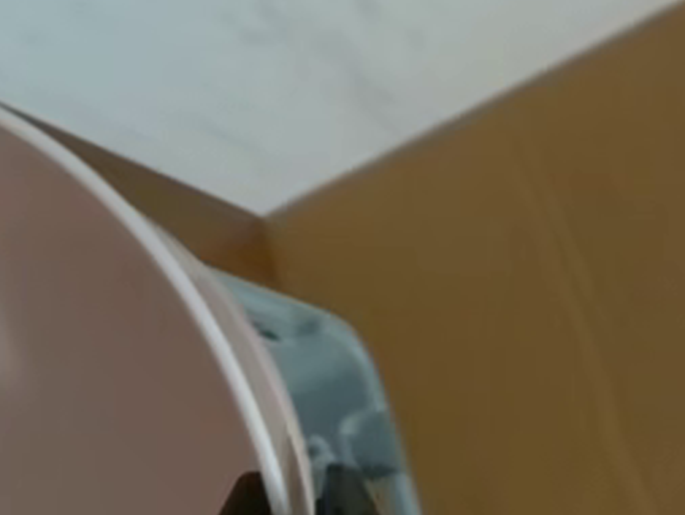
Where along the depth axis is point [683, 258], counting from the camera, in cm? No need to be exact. 47cm
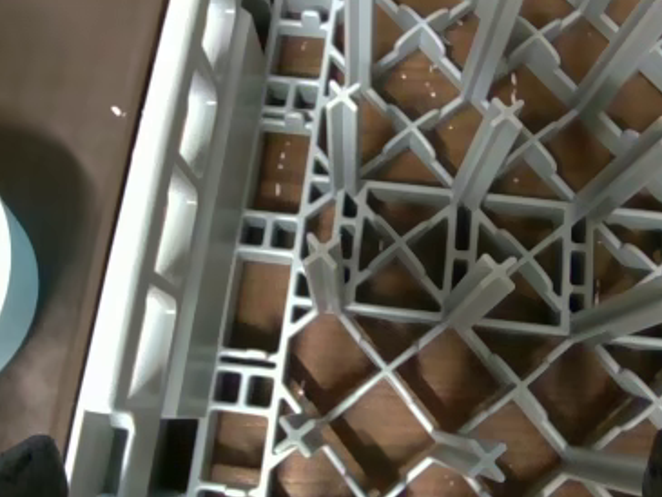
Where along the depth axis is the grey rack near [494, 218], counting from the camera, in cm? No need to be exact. 26cm
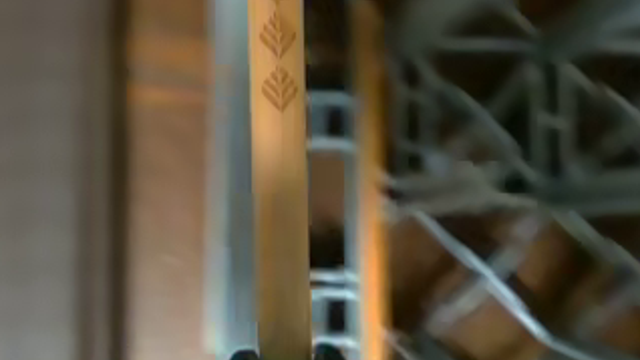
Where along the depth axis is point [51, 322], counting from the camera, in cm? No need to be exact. 23cm
